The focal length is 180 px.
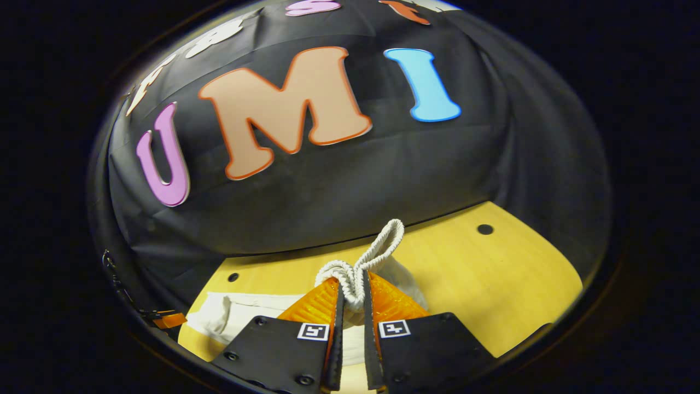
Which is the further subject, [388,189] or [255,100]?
[388,189]

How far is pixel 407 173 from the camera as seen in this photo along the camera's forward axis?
459mm

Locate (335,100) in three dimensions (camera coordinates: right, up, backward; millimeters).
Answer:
(-37, 271, -352)

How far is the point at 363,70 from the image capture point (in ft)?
1.063

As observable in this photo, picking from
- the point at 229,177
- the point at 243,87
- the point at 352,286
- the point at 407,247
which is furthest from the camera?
the point at 407,247

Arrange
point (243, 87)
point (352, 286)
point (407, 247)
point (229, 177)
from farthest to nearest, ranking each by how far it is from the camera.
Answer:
point (407, 247), point (229, 177), point (243, 87), point (352, 286)

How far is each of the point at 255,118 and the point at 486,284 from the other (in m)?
0.697

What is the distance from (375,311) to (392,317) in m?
0.011

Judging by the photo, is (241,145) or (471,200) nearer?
(241,145)

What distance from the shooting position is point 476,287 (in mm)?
276

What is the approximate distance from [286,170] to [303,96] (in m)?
0.216

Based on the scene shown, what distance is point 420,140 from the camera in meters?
0.421

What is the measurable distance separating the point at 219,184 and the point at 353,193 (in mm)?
385

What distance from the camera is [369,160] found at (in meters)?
0.436

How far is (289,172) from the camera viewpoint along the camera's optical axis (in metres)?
0.423

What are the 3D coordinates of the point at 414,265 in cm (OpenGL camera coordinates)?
(16.9, -19.3, -41.7)

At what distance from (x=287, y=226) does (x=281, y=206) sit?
0.077 m

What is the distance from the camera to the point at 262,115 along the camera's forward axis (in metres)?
0.334

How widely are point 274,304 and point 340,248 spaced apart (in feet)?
0.970

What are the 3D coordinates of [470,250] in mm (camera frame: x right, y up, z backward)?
(331, -153, -389)

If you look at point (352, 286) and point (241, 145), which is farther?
point (241, 145)

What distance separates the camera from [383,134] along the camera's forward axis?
407mm

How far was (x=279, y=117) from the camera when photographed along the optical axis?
0.345 meters
